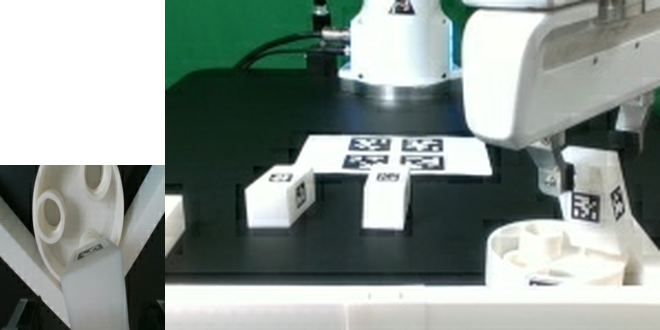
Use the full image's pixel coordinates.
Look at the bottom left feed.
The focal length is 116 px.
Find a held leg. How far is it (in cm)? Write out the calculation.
Position in the image: (96, 290)
Opposite edges: (62, 287), (124, 282)
Size in the image = √((124 − 62)² + (287 − 282)²) = 62 px
True size ≈ 3.8 cm
Distance from the camera = focal length × true size ÷ size in the image = 116 × 3.8 ÷ 62 = 7.1 cm
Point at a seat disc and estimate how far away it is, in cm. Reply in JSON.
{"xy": [68, 217], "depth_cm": 15.8}
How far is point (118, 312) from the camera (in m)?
0.07
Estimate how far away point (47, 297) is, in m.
0.15
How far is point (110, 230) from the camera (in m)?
0.16
